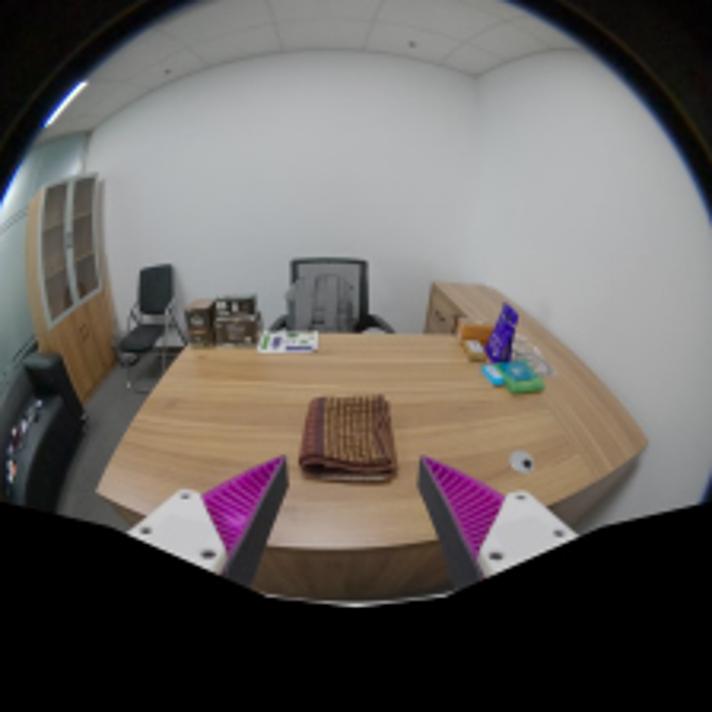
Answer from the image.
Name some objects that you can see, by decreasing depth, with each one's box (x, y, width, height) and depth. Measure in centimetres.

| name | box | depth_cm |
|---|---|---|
| black mesh office chair | [118, 264, 70, 130] | 188.6 |
| wooden cabinet | [423, 283, 41, 51] | 149.2 |
| black mesh office chair | [270, 257, 124, 77] | 131.9 |
| gray backpack | [286, 273, 70, 58] | 131.4 |
| orange box | [458, 318, 38, 25] | 93.6 |
| white printed paper | [257, 331, 61, 22] | 89.8 |
| purple snack bag | [483, 305, 35, 57] | 83.8 |
| brown cardboard box | [213, 315, 48, 31] | 81.7 |
| brown cardboard box | [216, 296, 41, 22] | 78.4 |
| brown cardboard box | [184, 299, 32, 47] | 78.1 |
| blue small packet | [483, 366, 22, 22] | 75.8 |
| green package | [496, 362, 48, 32] | 74.4 |
| folded brown striped cloth | [299, 394, 98, 86] | 51.7 |

